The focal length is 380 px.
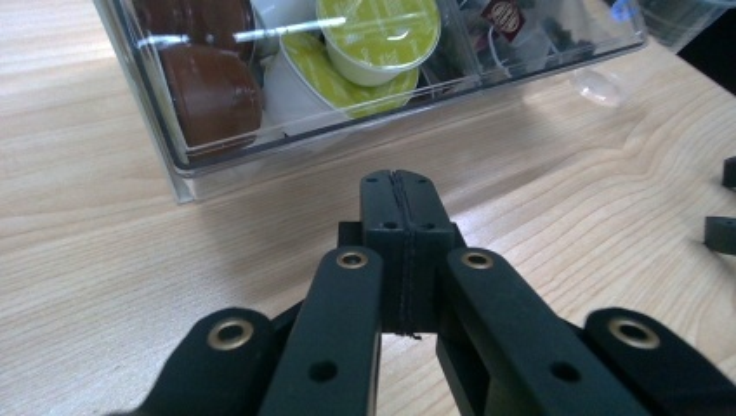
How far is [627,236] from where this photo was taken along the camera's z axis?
239 mm

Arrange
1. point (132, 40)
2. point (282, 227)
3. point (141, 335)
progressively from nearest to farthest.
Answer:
point (132, 40)
point (141, 335)
point (282, 227)

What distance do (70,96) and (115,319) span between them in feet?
0.472

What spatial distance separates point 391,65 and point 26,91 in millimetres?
216

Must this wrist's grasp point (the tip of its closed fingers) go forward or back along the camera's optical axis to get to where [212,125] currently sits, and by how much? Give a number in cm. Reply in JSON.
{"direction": "forward", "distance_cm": 2.2}

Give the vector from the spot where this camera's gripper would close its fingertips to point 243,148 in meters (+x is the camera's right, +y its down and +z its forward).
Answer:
(-0.046, -0.015, 0.017)

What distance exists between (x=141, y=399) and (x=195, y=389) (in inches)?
5.05

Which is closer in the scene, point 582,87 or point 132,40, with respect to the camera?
point 132,40

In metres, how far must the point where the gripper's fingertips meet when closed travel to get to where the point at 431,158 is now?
0.144

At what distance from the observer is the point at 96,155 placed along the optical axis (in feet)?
0.662

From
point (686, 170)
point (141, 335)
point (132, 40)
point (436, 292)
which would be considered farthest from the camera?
point (686, 170)

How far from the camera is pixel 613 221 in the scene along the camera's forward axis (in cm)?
24.5

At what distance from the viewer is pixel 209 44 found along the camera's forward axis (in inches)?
5.93

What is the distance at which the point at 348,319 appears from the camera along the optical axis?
2.42 inches

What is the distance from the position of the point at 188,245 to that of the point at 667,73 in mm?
440

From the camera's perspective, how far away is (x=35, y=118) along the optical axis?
207 millimetres

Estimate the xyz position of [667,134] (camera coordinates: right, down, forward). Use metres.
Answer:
(0.246, -0.061, 0.306)

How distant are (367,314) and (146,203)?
17.3cm

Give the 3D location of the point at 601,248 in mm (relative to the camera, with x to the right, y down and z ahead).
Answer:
(143, 25, 230)

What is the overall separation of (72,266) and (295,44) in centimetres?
14.1

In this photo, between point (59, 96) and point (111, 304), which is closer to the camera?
point (111, 304)

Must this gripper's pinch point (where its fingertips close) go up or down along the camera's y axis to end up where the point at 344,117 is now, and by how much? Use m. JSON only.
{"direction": "up", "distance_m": 0.030}

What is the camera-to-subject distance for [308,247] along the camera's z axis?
0.196 m

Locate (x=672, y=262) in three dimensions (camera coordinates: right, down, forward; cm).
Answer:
(19.1, 3.4, 23.5)

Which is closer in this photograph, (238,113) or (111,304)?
(238,113)

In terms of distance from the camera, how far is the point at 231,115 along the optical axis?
136 mm

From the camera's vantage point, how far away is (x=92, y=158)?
20.1 centimetres
